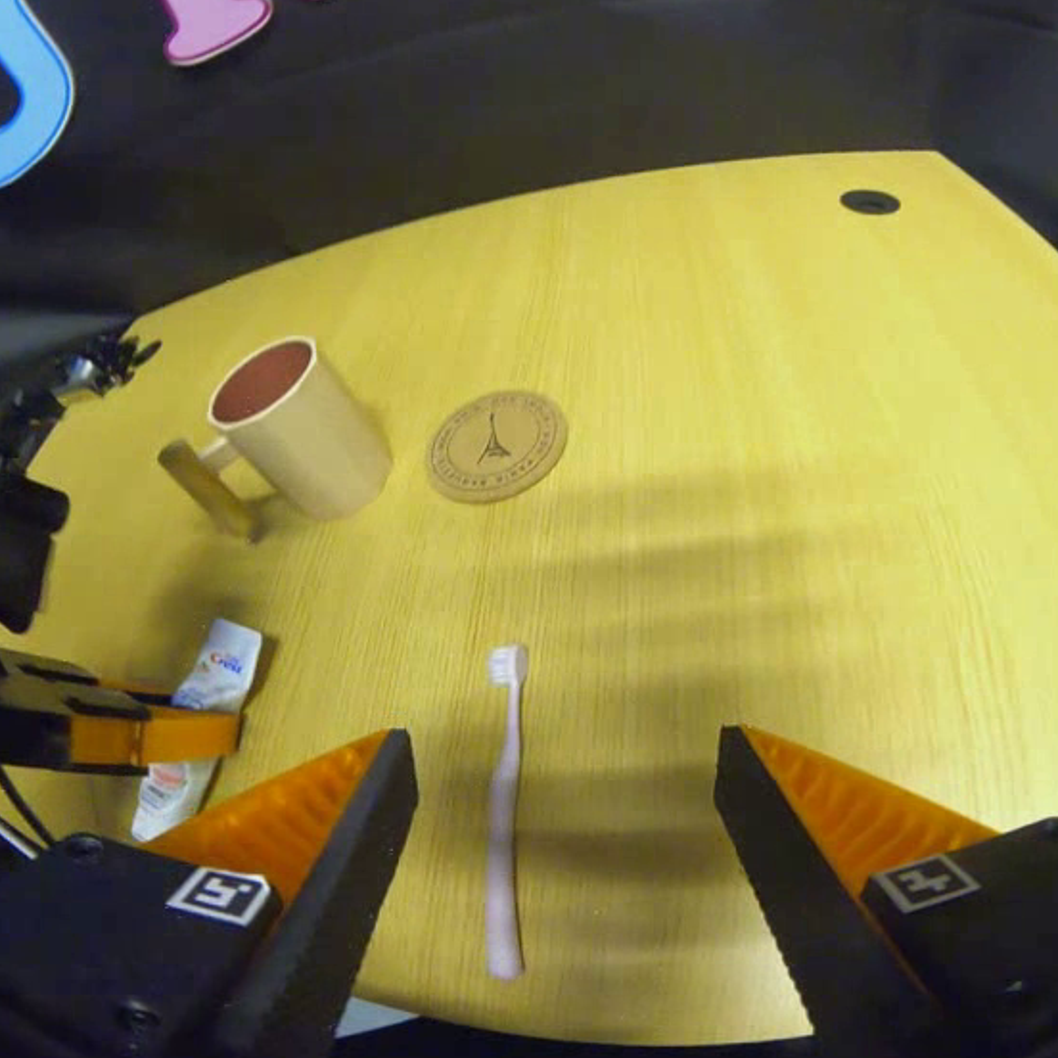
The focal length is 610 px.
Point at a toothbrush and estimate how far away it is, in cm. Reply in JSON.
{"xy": [508, 652], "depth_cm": 26.6}
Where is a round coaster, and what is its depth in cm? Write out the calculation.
Position in the image: (501, 436)
Edges: (432, 478), (561, 414)
Size in the image = sqrt((561 - 432)^2 + (478 - 414)^2) = 144 px
Actual size ≈ 8.8 cm
Depth = focal length * actual size / size in the image = 610 * 8.8 / 144 = 37.3 cm
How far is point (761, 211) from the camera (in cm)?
46.6
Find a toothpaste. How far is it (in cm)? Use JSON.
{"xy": [177, 781], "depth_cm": 23.9}
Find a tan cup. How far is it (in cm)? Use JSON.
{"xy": [288, 422], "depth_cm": 30.1}
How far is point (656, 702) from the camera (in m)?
0.235
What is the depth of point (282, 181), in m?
0.549
